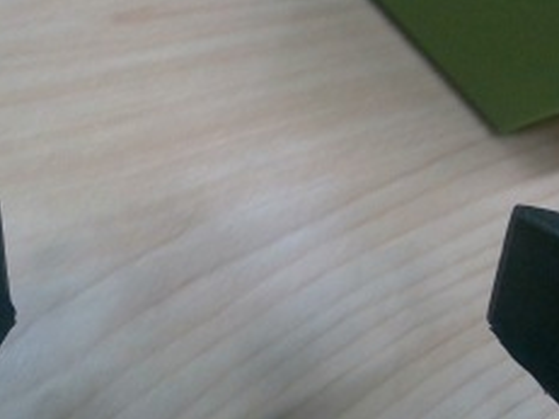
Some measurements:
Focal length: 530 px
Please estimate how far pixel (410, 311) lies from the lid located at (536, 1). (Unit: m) Roughly 0.097 m.
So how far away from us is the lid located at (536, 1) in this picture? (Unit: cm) It's about 16.3 cm away.
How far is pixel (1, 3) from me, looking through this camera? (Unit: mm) 178 mm or so.
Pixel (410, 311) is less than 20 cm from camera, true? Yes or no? Yes.
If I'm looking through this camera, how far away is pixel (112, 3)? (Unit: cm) I'd estimate 19.0 cm.
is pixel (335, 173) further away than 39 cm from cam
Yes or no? No.
